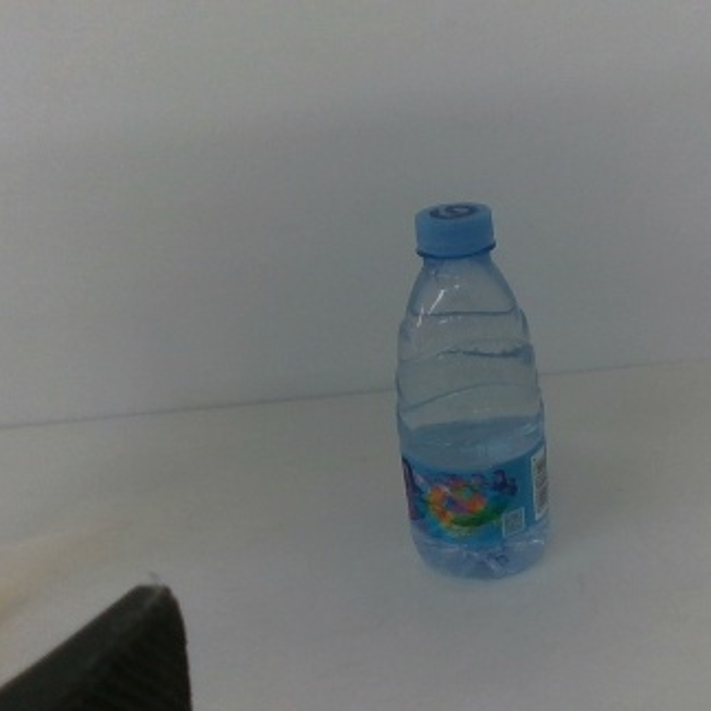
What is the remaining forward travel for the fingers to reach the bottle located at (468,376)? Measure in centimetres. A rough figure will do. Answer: approx. 29 centimetres
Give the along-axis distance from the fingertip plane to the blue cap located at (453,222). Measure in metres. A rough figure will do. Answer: approx. 0.29 metres
